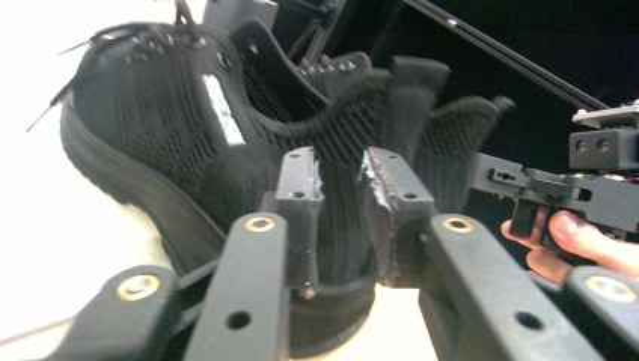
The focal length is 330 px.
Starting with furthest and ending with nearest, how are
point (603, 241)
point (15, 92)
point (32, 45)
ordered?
1. point (32, 45)
2. point (15, 92)
3. point (603, 241)

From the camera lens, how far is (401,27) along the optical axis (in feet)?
4.299

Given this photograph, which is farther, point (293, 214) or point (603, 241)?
point (603, 241)

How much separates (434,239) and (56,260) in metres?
0.388

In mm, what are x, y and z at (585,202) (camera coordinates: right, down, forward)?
(173, 14, 211)

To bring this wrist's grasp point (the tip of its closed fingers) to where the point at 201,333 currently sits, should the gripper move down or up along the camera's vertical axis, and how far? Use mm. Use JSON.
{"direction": "down", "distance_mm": 21}

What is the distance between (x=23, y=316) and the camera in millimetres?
279

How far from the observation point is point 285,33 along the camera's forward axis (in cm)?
143.8

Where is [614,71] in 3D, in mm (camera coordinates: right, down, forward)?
(875, -326, 966)

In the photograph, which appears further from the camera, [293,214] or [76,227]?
[76,227]

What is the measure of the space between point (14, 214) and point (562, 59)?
1364 mm

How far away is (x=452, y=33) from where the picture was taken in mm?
1212

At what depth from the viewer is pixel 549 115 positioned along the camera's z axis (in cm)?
107.3

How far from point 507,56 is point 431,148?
1.101 meters

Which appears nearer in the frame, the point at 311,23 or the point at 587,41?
the point at 587,41

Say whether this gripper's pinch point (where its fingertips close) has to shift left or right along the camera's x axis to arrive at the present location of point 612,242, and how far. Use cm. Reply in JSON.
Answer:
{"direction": "right", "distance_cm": 18.6}

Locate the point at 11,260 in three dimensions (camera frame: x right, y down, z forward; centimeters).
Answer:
(-29.0, 7.6, 30.6)

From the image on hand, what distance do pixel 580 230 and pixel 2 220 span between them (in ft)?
1.681

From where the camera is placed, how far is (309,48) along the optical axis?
1391 millimetres

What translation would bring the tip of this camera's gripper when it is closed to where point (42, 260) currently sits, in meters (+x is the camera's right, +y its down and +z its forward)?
(-0.281, 0.077, 0.207)

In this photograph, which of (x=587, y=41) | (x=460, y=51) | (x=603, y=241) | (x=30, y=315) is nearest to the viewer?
(x=603, y=241)

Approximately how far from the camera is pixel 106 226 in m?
0.376

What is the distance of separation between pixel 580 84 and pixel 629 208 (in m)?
1.071

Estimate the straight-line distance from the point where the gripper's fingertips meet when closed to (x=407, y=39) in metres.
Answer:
1.373

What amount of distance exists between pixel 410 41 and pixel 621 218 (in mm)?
1258

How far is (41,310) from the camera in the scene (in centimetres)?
28.7

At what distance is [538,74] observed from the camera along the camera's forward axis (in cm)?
101.3
